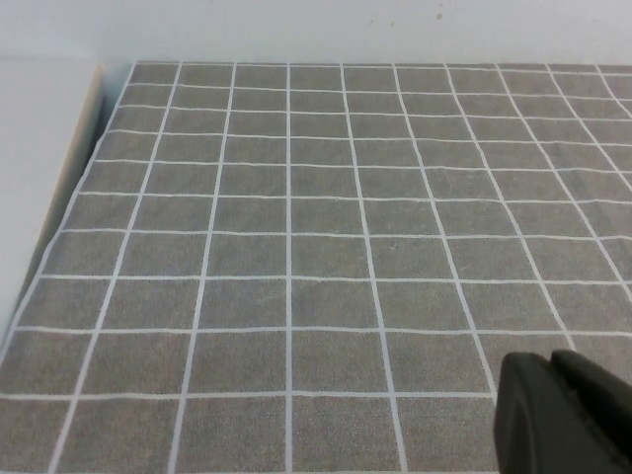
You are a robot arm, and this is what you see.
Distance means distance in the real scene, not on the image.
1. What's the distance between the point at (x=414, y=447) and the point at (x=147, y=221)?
8.4 inches
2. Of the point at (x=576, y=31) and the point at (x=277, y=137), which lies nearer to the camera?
The point at (x=277, y=137)
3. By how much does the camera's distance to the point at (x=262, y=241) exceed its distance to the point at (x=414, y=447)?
4.0 inches
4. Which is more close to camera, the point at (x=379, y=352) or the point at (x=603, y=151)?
The point at (x=379, y=352)
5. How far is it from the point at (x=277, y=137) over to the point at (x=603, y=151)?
10.0 inches
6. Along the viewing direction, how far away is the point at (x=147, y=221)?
14.8 inches
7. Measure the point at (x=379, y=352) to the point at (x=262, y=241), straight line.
4.2 inches
